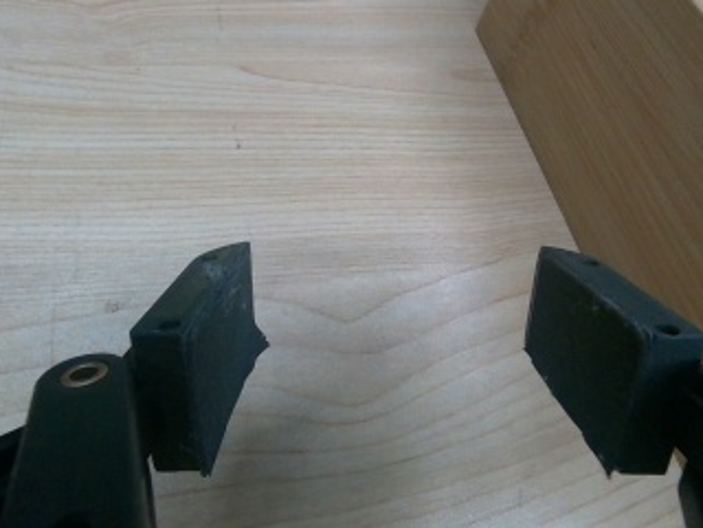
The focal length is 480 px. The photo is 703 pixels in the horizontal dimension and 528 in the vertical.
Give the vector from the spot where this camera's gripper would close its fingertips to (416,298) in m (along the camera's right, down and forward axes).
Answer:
(0.011, 0.003, 0.038)

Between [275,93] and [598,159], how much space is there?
0.120m

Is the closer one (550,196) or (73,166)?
(73,166)

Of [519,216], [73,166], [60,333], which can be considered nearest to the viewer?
[60,333]

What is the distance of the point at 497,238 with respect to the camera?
169mm

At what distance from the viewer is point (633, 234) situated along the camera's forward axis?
5.95 inches

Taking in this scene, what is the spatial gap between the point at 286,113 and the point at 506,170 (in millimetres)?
88

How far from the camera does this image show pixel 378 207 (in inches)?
6.55

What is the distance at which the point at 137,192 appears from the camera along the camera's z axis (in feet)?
0.503

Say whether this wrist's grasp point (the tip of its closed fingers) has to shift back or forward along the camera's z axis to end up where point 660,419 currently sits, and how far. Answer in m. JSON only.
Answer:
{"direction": "back", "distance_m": 0.040}

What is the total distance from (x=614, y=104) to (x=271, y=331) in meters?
0.130

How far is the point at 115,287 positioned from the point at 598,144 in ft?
0.528

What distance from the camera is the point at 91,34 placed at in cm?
18.4

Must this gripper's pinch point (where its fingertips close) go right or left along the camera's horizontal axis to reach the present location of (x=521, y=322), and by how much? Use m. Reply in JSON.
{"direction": "right", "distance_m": 0.046}

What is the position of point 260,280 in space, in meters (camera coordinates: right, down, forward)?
(-0.028, 0.005, 0.146)

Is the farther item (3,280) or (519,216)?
(519,216)

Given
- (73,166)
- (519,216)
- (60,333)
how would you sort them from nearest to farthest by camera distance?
(60,333) < (73,166) < (519,216)

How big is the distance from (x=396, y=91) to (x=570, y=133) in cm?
7.0

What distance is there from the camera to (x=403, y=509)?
122 millimetres

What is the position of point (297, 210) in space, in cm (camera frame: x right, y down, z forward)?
(-1.8, -1.8, 16.0)

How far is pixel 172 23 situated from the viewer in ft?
0.638

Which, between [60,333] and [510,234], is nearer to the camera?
[60,333]

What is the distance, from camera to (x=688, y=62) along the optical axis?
0.128 meters

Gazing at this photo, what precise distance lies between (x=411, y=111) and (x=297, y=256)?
83 millimetres

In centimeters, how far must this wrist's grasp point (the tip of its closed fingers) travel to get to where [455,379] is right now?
4.4

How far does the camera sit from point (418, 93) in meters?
0.199

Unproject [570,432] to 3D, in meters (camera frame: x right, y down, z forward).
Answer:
(0.064, 0.049, 0.139)
